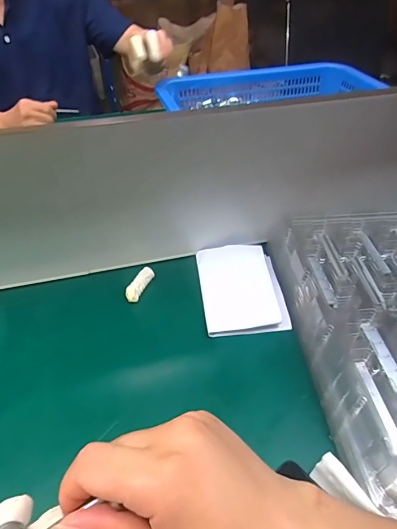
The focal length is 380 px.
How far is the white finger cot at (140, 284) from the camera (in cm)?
53.7
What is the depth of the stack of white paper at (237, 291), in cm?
53.7
